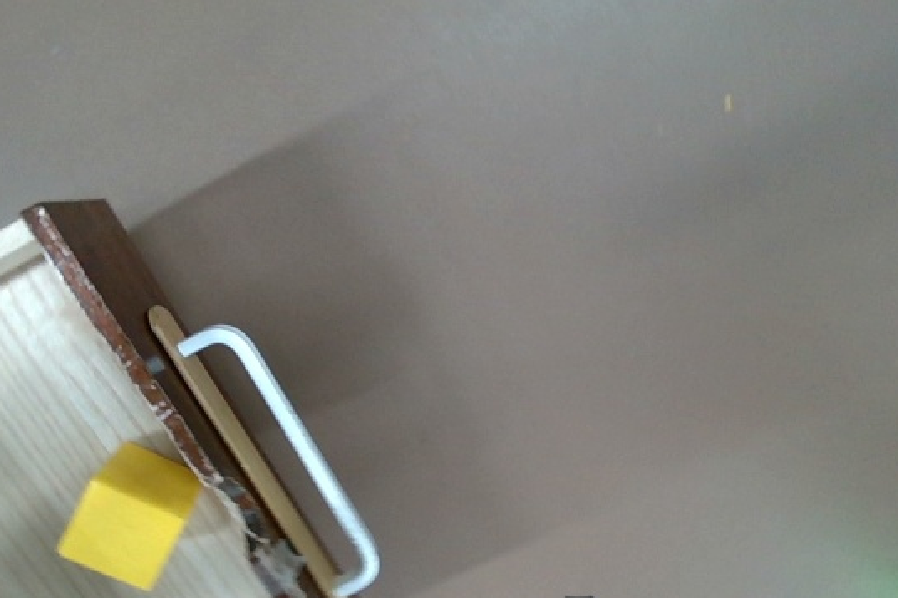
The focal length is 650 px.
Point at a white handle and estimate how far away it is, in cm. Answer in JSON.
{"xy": [350, 583], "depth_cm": 35.9}
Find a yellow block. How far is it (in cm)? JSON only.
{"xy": [134, 508], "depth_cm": 31.3}
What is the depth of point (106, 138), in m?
0.414
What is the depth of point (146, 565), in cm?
32.3
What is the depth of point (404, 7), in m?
0.396
